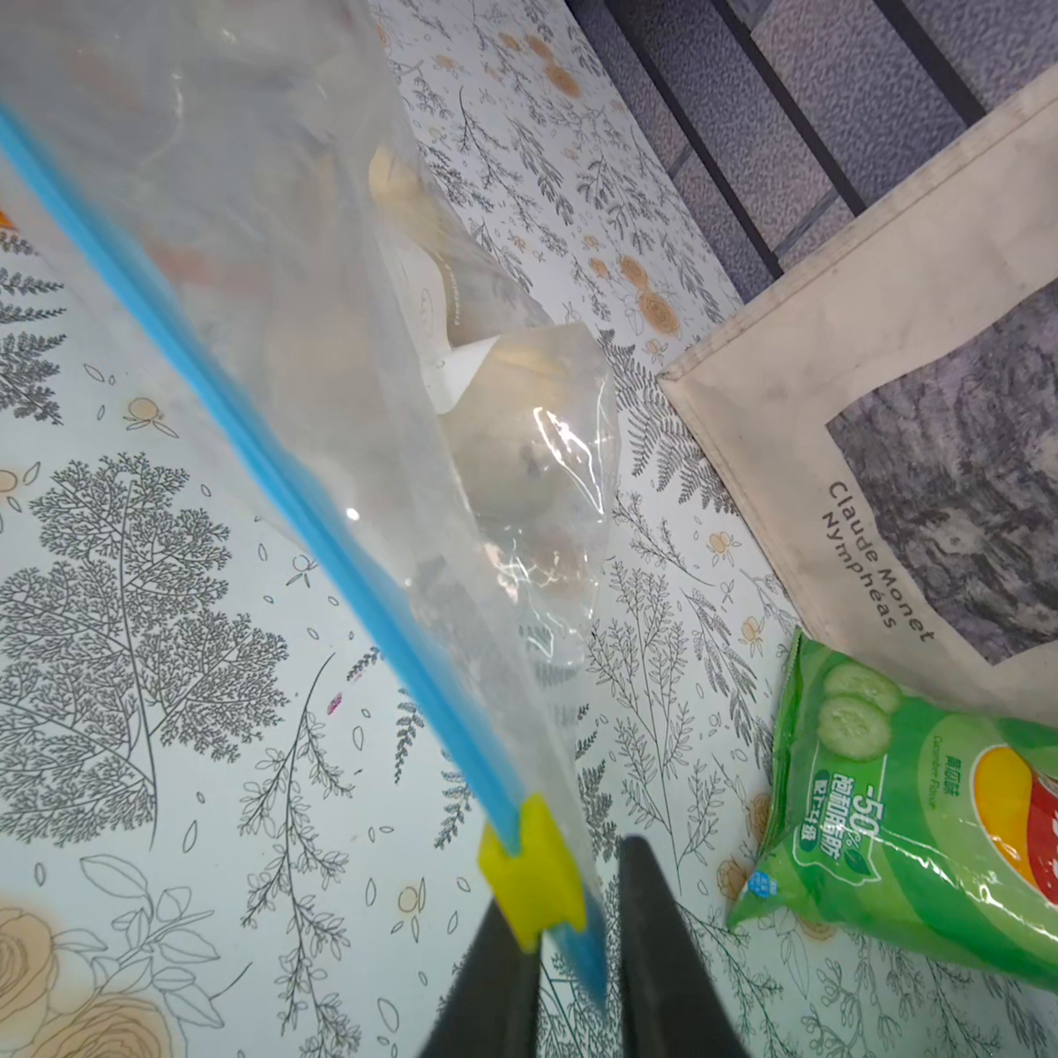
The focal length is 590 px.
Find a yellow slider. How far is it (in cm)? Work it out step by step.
Location: (534, 866)
Opposite edges: (495, 894), (571, 856)
Size in pixels = sqrt((571 - 495)**2 + (894 - 856)**2) = 85 px
Actual size ~ 1.1 cm
Depth = focal length * actual size / size in pixels = 590 * 1.1 / 85 = 7.6 cm
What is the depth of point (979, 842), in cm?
25.4
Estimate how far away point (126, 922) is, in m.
0.18
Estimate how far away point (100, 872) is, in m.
0.18
